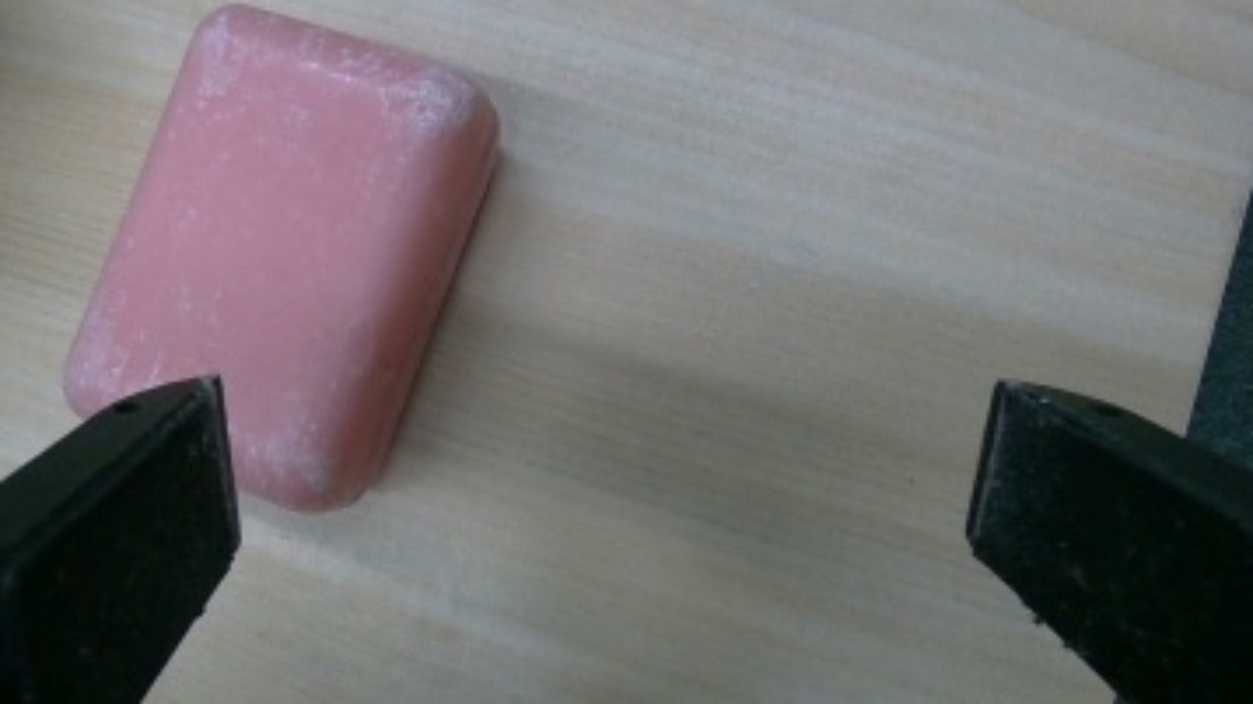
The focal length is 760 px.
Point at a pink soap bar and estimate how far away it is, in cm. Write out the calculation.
Pixel: (292, 239)
Opposite edges: (134, 197), (434, 313)
Span in the image = √((434 − 134)² + (313 − 197)²) = 322 px
Real span ≈ 5.3 cm
Distance from the camera = focal length × real span / span in the image = 760 × 5.3 / 322 = 12.5 cm
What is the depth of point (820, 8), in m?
0.140
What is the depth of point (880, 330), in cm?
13.4
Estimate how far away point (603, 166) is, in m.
0.144
